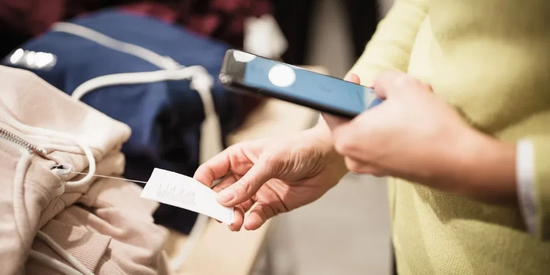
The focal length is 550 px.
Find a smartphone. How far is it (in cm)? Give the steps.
Location: (294, 85)
Opposite edges: (222, 66), (377, 104)
Size in the image = √((377 - 222)² + (104 - 66)²) = 160 px
Physical size ≈ 12.8 cm
Depth = focal length · physical size / size in the image = 550 · 12.8 / 160 = 44.0 cm
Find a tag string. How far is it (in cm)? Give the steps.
Location: (112, 177)
Opposite edges: (71, 172), (146, 182)
Size in the image = √((146 - 71)² + (182 - 172)²) = 76 px
Physical size ≈ 7.3 cm
Depth = focal length · physical size / size in the image = 550 · 7.3 / 76 = 52.8 cm
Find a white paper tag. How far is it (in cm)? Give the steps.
Location: (186, 195)
Opposite edges: (149, 180), (233, 214)
Size in the image = √((233 - 149)² + (214 - 180)²) = 91 px
Physical size ≈ 8.1 cm
Depth = focal length · physical size / size in the image = 550 · 8.1 / 91 = 49.0 cm
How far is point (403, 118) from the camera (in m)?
0.396
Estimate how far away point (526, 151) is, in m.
0.369
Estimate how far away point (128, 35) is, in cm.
74.6
